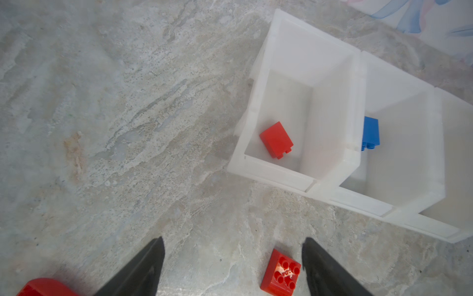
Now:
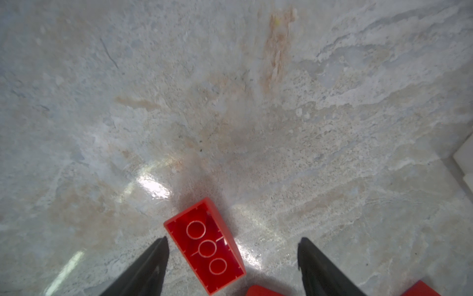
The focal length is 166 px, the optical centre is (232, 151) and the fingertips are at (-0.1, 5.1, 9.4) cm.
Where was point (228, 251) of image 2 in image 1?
out of view
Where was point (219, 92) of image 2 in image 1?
[40, 199]
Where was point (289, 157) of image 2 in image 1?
[113, 215]
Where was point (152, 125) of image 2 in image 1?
out of view
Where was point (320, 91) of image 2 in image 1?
[117, 164]
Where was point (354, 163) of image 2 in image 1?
[167, 193]
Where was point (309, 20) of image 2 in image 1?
[91, 132]
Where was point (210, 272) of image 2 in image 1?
out of view
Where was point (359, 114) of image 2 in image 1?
[153, 164]
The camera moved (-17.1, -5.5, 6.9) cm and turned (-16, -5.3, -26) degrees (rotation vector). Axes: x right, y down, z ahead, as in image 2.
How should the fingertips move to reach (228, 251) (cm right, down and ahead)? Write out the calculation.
In image 1: out of view, so can't triangulate
Estimated depth ≈ 12.5 cm
Right of the camera ≈ -0.3 cm
Down from the camera ≈ 7.0 cm
Offset = (right, down, depth) − fingertips = (-0.3, 7.0, 12.5) − (-0.1, 5.1, 9.4) = (-0.2, 1.9, 3.1) cm
Between the fingers? no
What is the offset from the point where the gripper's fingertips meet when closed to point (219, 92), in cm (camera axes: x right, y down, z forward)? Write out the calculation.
In image 1: (40, 199)
Lens distortion: small
Without the rotation = (40, 199) rotated by (16, 5.3, 26) degrees = (76, 72)
Disparity in x = 76 − 219 = -143 px
Pixels from centre = 76 − 232 = -156 px
Depth = (focal length × move right − pixels from centre × move ahead) / disparity = (166 × (-17.1) − (-156) × 6.9) / (-143) = (-2838.6 − (-1076.4)) / (-143) = -1762.2 / (-143) = 12.3 cm
Right of the camera ≈ -1.0 cm
Down from the camera ≈ -4.1 cm
Offset = (right, down, depth) − fingertips = (-1.0, -4.1, 12.3) − (-0.1, 5.1, 9.4) = (-0.9, -9.2, 2.9) cm
Between the fingers? no
